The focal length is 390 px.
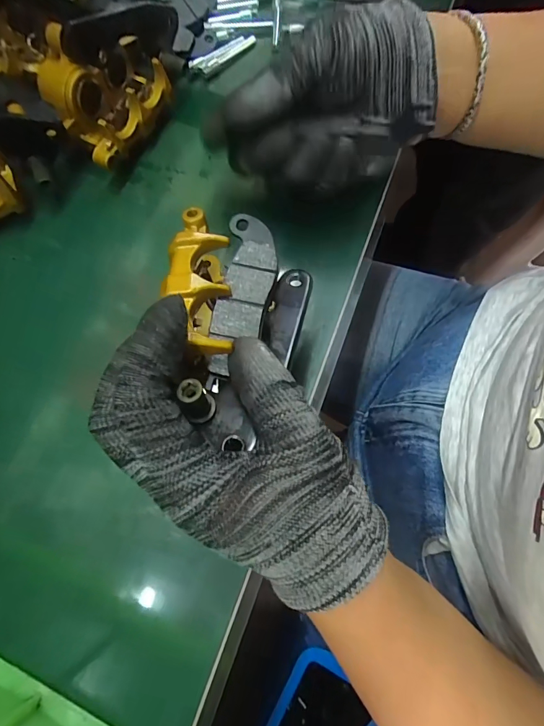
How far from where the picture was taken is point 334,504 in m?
0.15

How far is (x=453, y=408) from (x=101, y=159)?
302mm

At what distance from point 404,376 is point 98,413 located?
0.26m

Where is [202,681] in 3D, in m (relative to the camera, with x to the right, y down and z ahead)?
(-0.048, 0.219, 0.267)

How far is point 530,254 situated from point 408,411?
833 millimetres

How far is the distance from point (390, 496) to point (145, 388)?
9.73 inches

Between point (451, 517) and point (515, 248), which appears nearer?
point (451, 517)

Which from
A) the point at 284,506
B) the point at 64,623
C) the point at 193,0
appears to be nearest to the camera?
the point at 284,506

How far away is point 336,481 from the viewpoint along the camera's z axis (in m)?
0.15

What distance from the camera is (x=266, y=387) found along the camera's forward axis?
157 millimetres

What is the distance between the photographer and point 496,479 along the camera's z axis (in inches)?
8.78

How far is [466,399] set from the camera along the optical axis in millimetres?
278

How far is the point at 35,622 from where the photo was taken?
0.769 feet

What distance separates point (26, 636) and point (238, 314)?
0.22m

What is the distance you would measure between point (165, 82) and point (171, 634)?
1.339 ft

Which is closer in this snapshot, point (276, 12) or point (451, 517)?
point (451, 517)

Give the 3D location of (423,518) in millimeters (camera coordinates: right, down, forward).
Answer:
(110, 113, 281)

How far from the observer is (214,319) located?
0.19m

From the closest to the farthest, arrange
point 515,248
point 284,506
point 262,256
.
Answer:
point 284,506, point 262,256, point 515,248

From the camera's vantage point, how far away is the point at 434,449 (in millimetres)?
286

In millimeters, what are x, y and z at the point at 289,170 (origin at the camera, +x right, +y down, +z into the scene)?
(10, -112, 226)

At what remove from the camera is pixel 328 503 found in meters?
0.15

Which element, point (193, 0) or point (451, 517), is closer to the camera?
point (451, 517)
